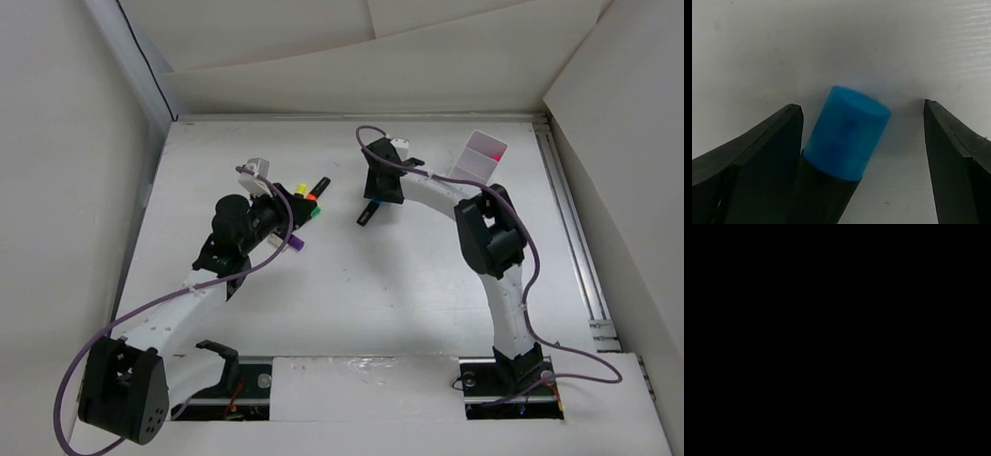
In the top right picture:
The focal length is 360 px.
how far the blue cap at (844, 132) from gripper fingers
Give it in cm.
1.2

